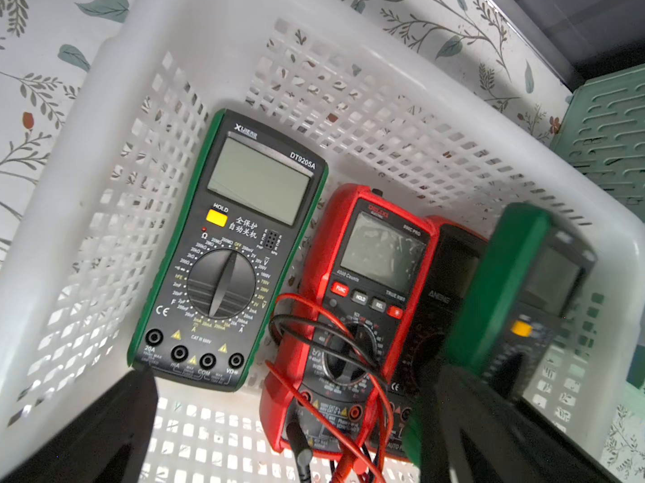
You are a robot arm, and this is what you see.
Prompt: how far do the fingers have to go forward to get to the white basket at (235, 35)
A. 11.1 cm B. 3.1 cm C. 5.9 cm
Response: A

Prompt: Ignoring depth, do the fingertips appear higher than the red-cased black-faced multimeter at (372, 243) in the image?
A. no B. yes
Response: A

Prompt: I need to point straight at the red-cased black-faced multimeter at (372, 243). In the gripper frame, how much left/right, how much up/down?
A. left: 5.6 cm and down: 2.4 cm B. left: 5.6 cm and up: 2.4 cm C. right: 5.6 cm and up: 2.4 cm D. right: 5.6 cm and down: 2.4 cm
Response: D

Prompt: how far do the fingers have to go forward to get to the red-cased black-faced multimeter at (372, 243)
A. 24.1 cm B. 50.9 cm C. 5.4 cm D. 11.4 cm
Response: D

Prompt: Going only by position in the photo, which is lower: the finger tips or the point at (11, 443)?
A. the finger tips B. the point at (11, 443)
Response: B

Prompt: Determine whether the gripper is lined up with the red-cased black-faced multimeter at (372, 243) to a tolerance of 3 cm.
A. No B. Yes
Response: A

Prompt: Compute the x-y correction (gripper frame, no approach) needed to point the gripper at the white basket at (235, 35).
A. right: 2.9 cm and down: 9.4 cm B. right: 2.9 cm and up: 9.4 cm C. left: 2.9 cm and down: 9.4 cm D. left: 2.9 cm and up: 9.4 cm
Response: D

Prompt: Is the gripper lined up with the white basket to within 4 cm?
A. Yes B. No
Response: B

